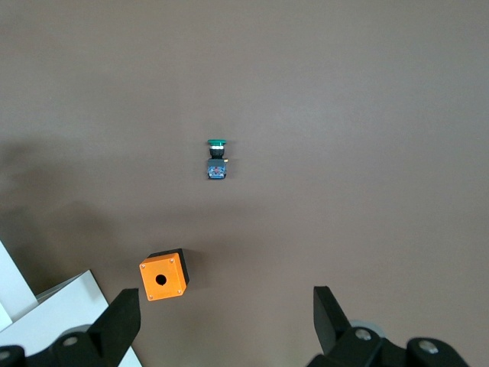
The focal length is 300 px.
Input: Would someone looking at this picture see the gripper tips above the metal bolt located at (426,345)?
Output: Yes.
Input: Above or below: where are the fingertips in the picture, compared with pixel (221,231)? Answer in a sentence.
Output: In the picture, the fingertips are below pixel (221,231).
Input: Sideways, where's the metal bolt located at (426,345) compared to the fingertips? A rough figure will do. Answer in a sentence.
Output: The horizontal offset in the image from the tool tip to the metal bolt located at (426,345) is 7 centimeters to the right.
